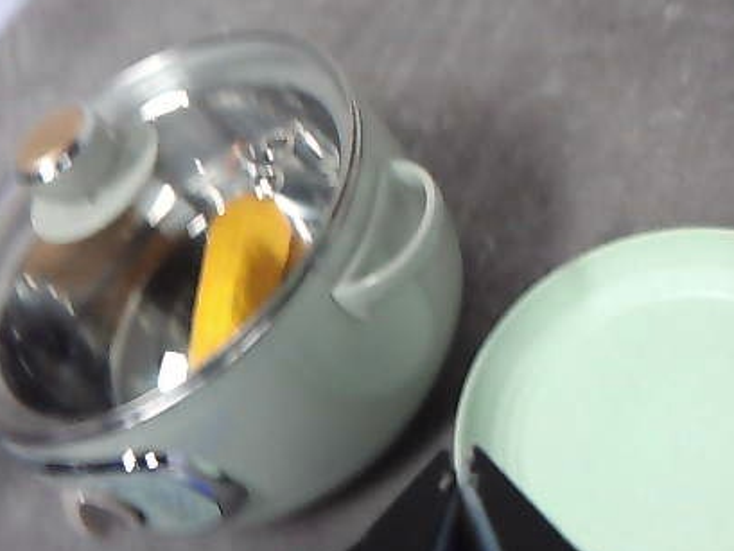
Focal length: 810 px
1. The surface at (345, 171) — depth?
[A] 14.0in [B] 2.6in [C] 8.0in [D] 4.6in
A
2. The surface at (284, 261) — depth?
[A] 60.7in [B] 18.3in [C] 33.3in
B
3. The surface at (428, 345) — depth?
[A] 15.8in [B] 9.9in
A
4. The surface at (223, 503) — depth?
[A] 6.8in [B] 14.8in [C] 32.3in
B
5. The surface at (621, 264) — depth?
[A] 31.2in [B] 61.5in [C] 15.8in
C
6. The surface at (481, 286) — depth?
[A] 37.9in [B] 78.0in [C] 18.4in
C
